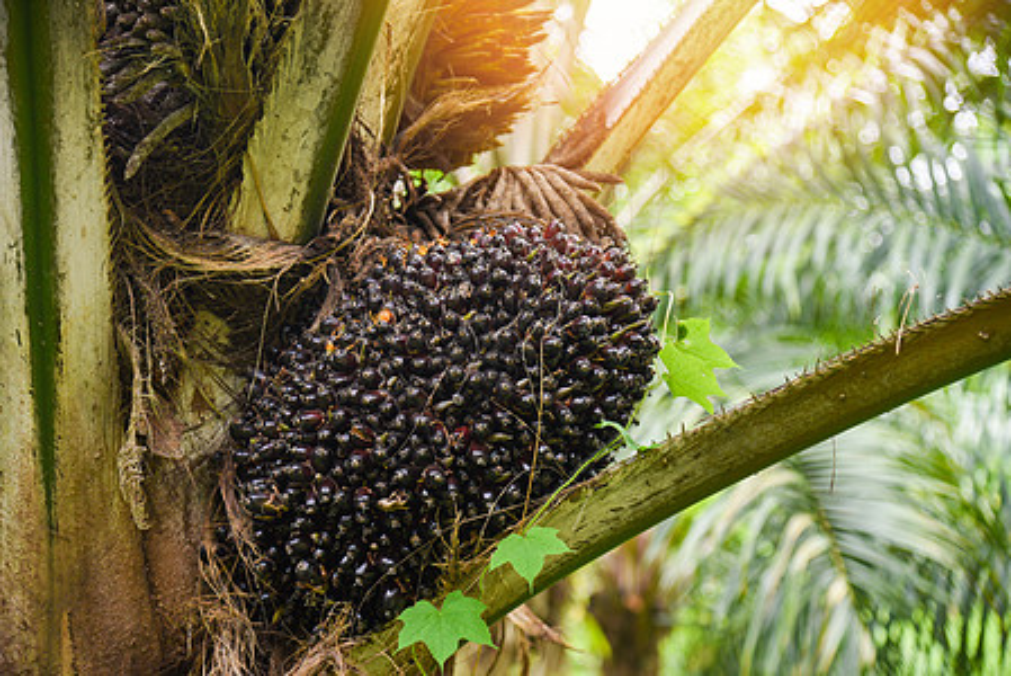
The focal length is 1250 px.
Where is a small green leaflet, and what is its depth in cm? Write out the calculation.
Location: (444, 625)
Edges: (399, 634), (482, 620)
Span in pixels = sqrt((482 - 399)**2 + (634 - 620)**2) = 84 px
Physical span ~ 7.3 cm
Depth = focal length * physical span / span in pixels = 1250 * 7.3 / 84 = 108.6 cm
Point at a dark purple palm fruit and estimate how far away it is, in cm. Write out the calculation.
Location: (435, 413)
Edges: (251, 571), (624, 251)
Span in pixels = sqrt((624 - 251)**2 + (571 - 251)**2) = 491 px
Physical span ~ 45.1 cm
Depth = focal length * physical span / span in pixels = 1250 * 45.1 / 491 = 114.8 cm
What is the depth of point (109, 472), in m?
1.139
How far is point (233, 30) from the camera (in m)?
1.164
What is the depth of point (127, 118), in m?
1.219
